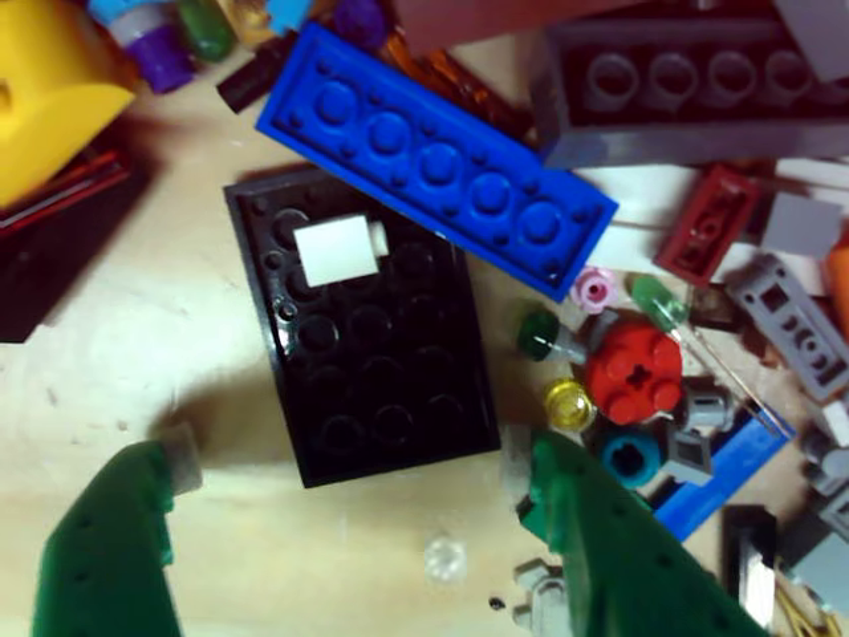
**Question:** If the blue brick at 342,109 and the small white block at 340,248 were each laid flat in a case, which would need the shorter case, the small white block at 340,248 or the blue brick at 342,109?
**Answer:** the small white block

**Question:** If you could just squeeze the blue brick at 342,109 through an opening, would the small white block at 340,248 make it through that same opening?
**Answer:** yes

